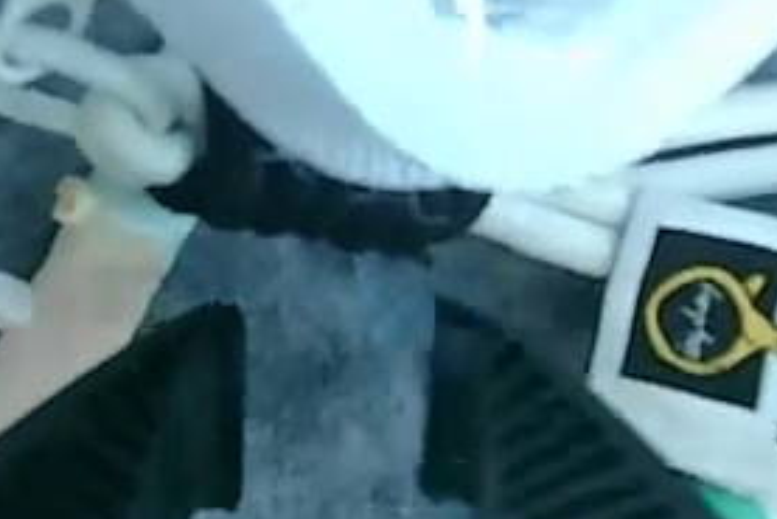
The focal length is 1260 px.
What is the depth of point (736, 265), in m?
0.128
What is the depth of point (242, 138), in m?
0.115
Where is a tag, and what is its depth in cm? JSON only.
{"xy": [753, 326], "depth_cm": 12.7}
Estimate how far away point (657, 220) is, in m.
0.132
